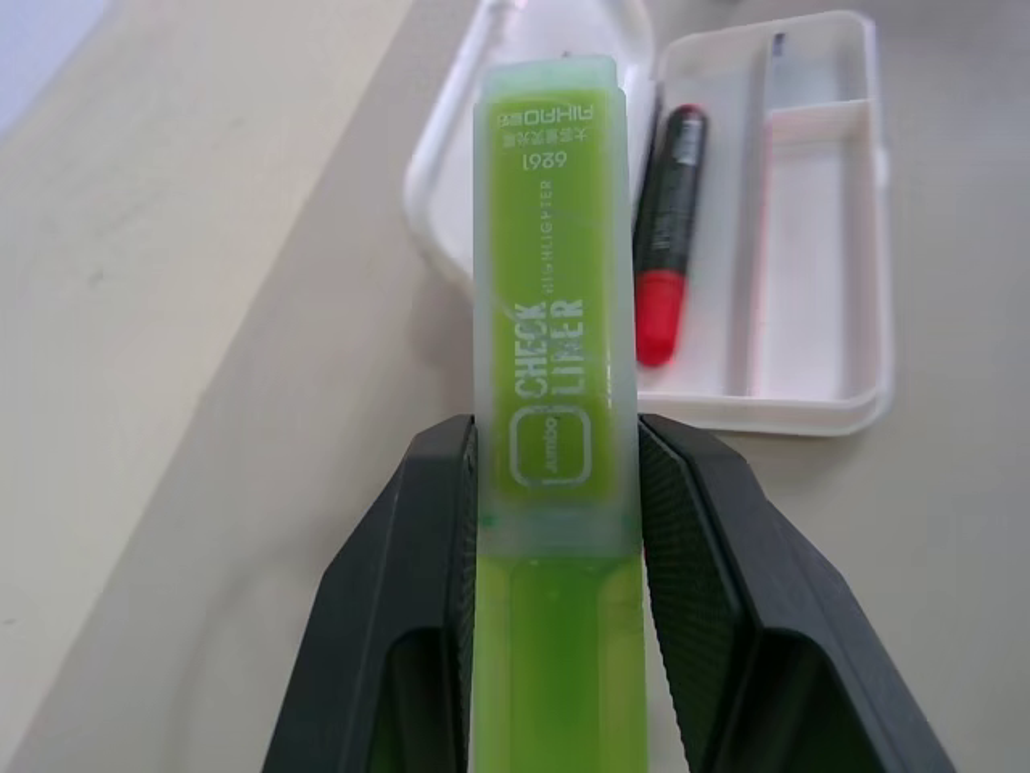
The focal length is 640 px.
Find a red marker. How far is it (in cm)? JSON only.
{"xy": [667, 218], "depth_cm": 25.9}
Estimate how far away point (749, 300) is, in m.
0.245
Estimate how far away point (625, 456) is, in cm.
9.1
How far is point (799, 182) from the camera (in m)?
0.265
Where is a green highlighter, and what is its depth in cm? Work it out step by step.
Pixel: (559, 699)
Opposite edges: (477, 414), (634, 414)
Apparent size = 634 - 477 = 157 px
True size ≈ 2.3 cm
Depth = focal length · true size / apparent size = 640 · 2.3 / 157 = 9.4 cm
